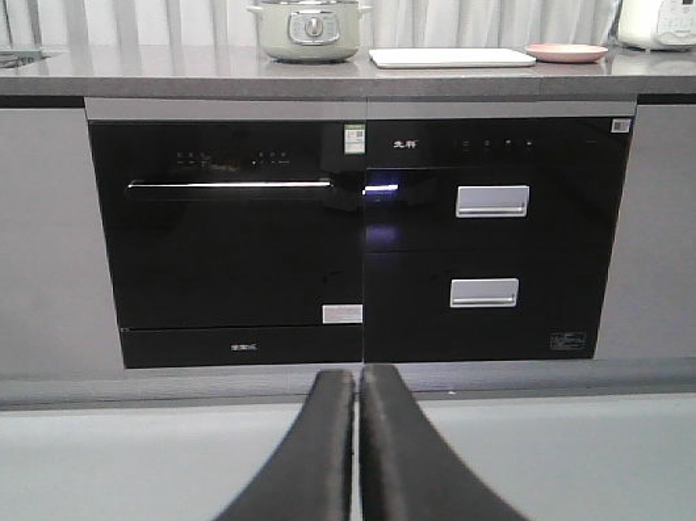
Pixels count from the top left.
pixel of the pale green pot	(309, 29)
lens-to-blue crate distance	Not visible
